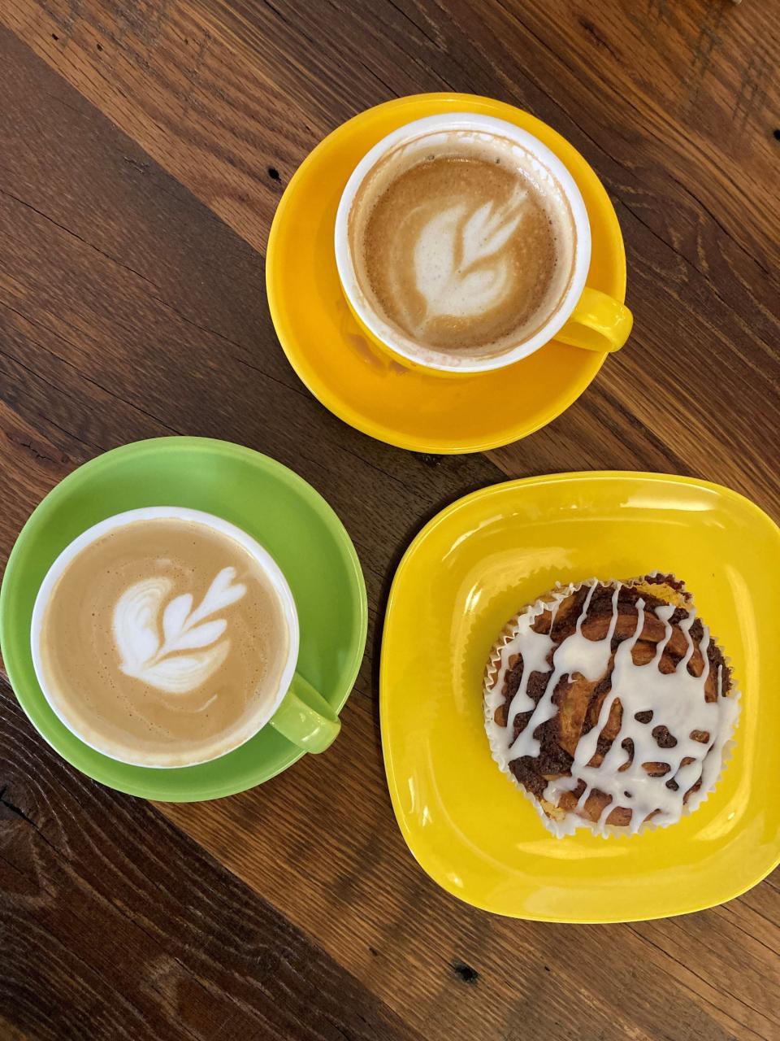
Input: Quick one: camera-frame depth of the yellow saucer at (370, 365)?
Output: 39.1 cm
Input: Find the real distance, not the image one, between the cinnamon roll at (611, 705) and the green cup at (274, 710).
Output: 14.6 cm
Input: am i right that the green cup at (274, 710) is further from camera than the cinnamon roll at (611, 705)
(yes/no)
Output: no
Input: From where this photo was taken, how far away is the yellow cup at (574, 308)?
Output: 36.1 cm
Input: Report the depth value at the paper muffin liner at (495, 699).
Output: 42.0 cm
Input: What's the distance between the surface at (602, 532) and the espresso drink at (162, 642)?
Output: 20.4 cm
